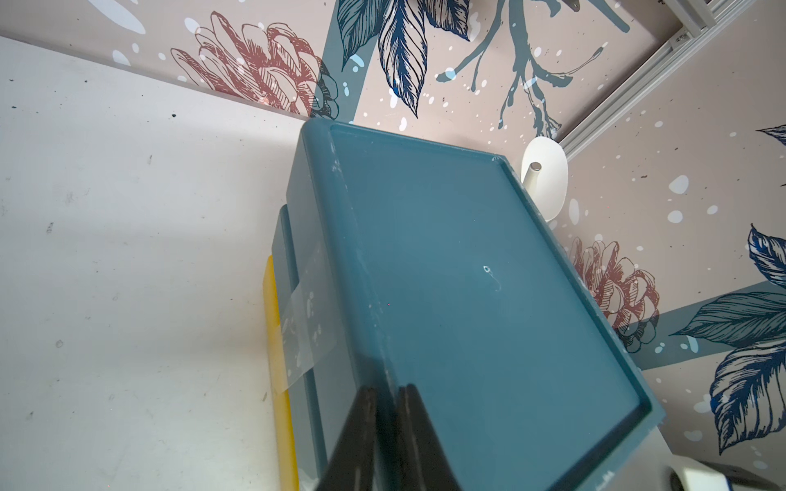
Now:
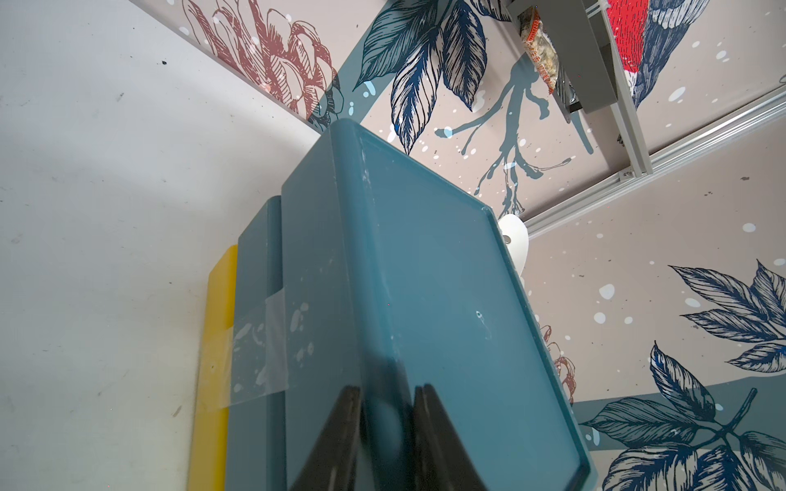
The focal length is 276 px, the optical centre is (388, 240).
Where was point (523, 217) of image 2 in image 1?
[561, 135]
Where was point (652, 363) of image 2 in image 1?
[752, 250]
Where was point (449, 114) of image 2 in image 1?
[446, 54]
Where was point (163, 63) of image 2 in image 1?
[173, 116]
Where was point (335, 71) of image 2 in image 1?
[320, 59]
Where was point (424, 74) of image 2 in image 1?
[406, 23]
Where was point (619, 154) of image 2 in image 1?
[666, 17]
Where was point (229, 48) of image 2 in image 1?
[222, 78]
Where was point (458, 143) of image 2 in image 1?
[464, 80]
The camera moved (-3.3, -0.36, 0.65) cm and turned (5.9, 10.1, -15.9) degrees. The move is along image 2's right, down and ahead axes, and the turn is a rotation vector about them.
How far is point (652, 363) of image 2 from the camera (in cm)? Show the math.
In image 1: (752, 250)
Lens distortion: small
Corrected for the turn = (752, 250) rotated by (-5.9, -10.1, 15.9) degrees = (633, 352)
Disparity in x = 633 − 652 = -19 px
Pixels from centre = 633 − 388 = 245 px
Depth = (focal length × move right − pixels from centre × move ahead) ÷ disparity = (276 × (-3.3) − 245 × 0.65) ÷ (-19) = (-910.8 − 159.25) ÷ (-19) = -1070.05 ÷ (-19) = 56.3 cm
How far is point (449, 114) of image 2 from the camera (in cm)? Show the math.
In image 1: (446, 54)
Lens distortion: small, but non-square pixels can throw off triangulation
Estimated depth ≈ 55.8 cm
